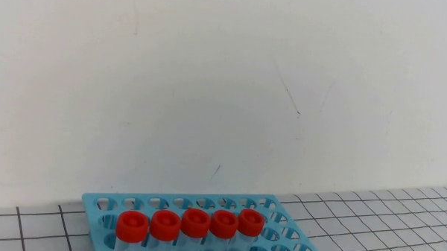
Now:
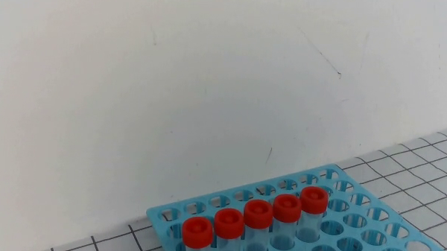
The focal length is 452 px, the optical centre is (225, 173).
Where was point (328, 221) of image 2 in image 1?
[257, 247]
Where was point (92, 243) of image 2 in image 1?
[15, 214]
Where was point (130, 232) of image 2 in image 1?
[58, 212]
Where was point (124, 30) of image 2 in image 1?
[109, 13]
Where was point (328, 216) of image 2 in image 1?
[259, 242]
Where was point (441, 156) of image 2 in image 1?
[369, 213]
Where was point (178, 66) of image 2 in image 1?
[153, 63]
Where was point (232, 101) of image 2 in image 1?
[195, 111]
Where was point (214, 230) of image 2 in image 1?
[149, 229]
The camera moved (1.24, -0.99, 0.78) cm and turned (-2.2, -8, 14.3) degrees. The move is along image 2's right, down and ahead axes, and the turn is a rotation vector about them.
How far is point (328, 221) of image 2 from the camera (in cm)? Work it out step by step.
In image 1: (257, 247)
Lens distortion: small
With the camera's turn undone = (257, 247) rotated by (2.2, 8, -14.3) degrees = (336, 213)
Parallax in x = 336 − 328 = 8 px, too small to triangulate
Depth by eye ≈ 53.7 cm
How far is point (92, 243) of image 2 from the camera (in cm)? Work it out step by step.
In image 1: (15, 214)
Lens distortion: small
With the camera's turn undone = (15, 214) rotated by (2.2, 8, -14.3) degrees = (101, 235)
Parallax in x = 101 − 92 = 9 px, too small to triangulate
Depth by eye ≈ 59.0 cm
